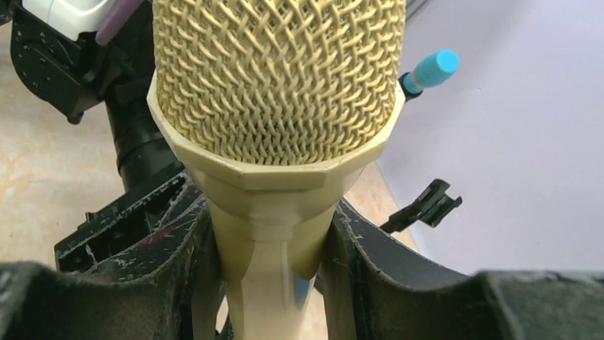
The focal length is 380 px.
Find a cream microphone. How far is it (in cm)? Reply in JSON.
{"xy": [274, 98], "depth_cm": 7.2}
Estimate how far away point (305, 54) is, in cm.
6.9
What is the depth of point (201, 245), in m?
0.095
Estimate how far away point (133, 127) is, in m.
0.271
